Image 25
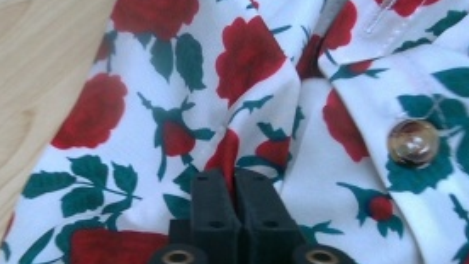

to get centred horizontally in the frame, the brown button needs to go left.
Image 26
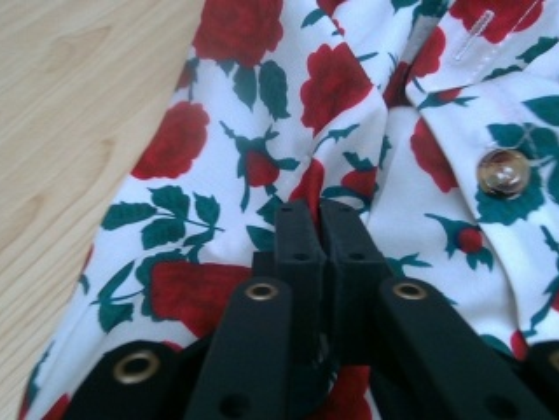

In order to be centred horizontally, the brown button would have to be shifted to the left.
